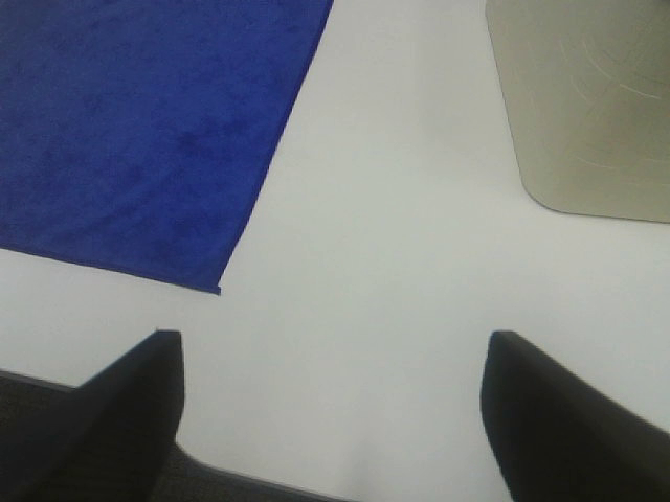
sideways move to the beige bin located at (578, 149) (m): 0.166 to the right
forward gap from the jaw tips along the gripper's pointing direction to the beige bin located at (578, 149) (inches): 9.5
